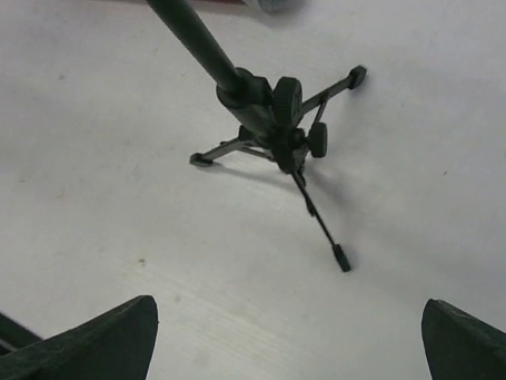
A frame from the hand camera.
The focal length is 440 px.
the tripod stand seen at <269, 114> side relative to gripper (left/right): left
fingertip plane to the tripod stand seen at <269, 114>: 10.8 cm
